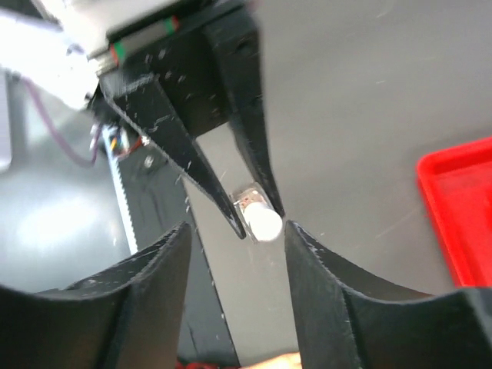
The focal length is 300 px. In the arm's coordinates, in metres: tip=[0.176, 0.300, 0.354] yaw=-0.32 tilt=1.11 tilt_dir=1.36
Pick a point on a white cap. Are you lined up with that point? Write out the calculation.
White cap: pixel (265, 223)
Going straight down, the gripper lands at: (246, 231)
Offset right in the picture ≈ 0.011 m
Offset up in the picture ≈ 0.004 m
Picture right, in the arm's axes = (cos(yaw), sin(yaw)) = (cos(-0.32), sin(-0.32)) = (0.949, -0.315)
Picture up, in the arm's axes = (-sin(yaw), cos(yaw)) = (0.315, 0.949)
Move = offset right · picture right + offset up · picture up = 0.011 · (0.949, -0.315) + 0.004 · (0.315, 0.949) = (0.012, 0.000) m
Goal = tip + move = (0.176, 0.300) + (0.012, 0.000) = (0.188, 0.300) m
Distance to move = √(0.012² + 0.000²) = 0.012 m
Lined up (within 0.02 m)? 0.012 < 0.02, so yes
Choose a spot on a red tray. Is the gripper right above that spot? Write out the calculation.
Red tray: pixel (455, 174)
Going straight down, the gripper lands at: (246, 231)
Offset right in the picture ≈ 0.255 m
Offset up in the picture ≈ 0.104 m
Picture right, in the arm's axes = (cos(yaw), sin(yaw)) = (cos(-0.32), sin(-0.32)) = (0.949, -0.315)
Picture up, in the arm's axes = (-sin(yaw), cos(yaw)) = (0.315, 0.949)
Move = offset right · picture right + offset up · picture up = 0.255 · (0.949, -0.315) + 0.104 · (0.315, 0.949) = (0.275, 0.018) m
Goal = tip + move = (0.176, 0.300) + (0.275, 0.018) = (0.451, 0.318) m
Distance to move = √(0.275² + 0.018²) = 0.276 m
Lined up (within 0.02 m)? 0.276 ≥ 0.02, so no
